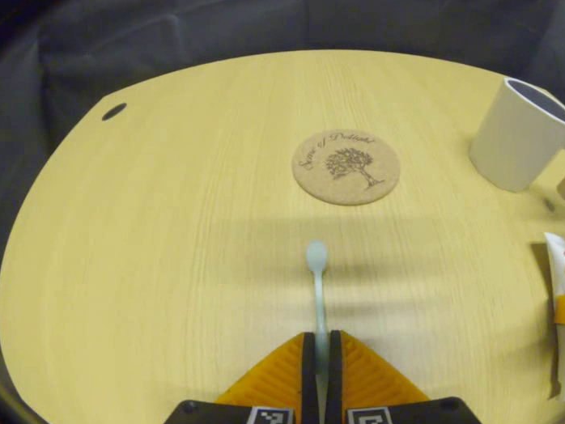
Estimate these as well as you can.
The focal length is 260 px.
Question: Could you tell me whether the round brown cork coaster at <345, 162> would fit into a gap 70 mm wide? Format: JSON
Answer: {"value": false}

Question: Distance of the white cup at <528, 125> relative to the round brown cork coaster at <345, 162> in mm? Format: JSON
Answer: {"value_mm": 181}

